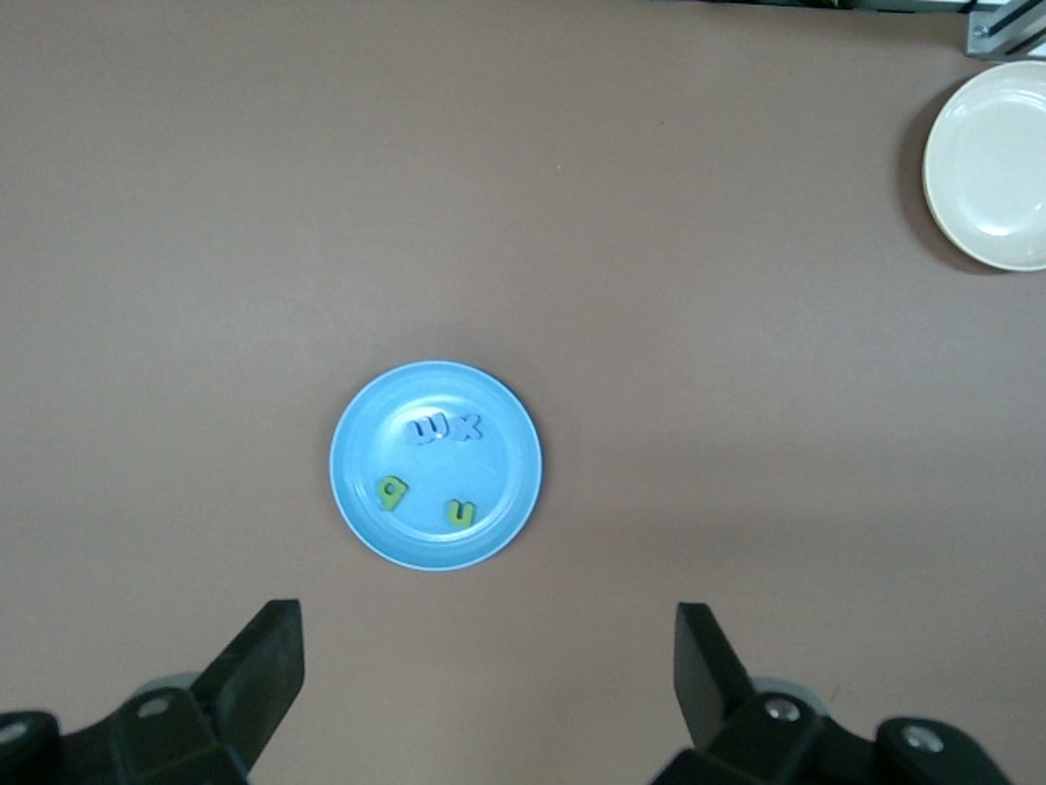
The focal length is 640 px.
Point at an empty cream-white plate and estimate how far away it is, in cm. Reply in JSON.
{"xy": [987, 144], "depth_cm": 61.8}
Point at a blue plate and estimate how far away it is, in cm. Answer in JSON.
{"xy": [353, 465], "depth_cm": 61.1}
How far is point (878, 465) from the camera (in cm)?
63.6
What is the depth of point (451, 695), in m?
0.632
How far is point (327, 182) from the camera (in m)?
0.609
